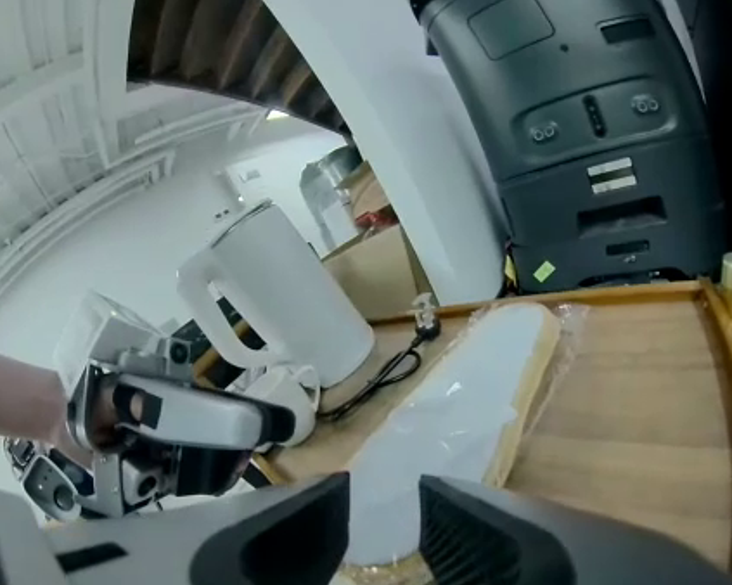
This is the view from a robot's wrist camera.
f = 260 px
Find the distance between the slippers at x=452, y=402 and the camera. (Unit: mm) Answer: Roughly 168 mm
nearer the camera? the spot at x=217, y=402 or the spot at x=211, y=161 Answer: The spot at x=217, y=402
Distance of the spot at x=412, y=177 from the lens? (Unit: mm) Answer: Roughly 642 mm
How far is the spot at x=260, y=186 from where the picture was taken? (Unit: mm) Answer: Roughly 3299 mm
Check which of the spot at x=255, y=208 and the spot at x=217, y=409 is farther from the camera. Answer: The spot at x=255, y=208
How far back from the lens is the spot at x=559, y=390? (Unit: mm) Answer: Roughly 154 mm
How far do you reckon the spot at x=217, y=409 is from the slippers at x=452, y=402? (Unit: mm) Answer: Roughly 149 mm
